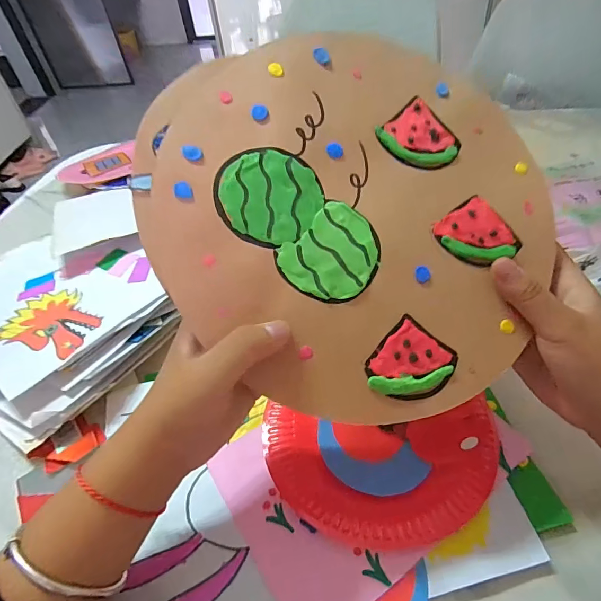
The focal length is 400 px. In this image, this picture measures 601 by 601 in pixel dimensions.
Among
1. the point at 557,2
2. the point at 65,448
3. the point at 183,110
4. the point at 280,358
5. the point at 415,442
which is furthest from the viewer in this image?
the point at 557,2

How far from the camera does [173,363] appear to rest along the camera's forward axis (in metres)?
0.221

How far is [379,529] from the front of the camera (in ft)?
0.814

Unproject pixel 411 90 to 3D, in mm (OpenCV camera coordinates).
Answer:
(74, -137, 263)

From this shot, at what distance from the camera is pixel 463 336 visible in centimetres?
22.8

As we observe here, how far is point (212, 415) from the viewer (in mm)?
215

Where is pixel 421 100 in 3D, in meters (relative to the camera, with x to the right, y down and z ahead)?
(0.080, -0.131, 0.262)

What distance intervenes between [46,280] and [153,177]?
285mm

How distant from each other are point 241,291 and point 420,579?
0.210m

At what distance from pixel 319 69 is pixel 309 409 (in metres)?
0.208

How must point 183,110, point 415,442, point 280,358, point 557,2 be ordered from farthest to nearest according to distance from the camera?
1. point 557,2
2. point 415,442
3. point 183,110
4. point 280,358

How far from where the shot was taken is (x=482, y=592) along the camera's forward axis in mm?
231

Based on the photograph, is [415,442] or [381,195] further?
[415,442]

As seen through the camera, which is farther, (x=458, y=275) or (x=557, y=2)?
(x=557, y=2)

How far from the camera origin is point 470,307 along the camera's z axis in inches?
9.04

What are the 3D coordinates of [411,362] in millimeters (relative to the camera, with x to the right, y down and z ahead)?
(64, 36, 223)

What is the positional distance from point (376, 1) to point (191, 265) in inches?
44.02

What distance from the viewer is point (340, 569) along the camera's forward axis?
0.803ft

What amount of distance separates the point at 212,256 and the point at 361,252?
3.29 inches

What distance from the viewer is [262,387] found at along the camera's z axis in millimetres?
214

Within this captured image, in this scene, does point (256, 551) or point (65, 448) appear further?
point (65, 448)

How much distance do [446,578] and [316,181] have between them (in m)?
0.259

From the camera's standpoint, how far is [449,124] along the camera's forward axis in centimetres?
26.2
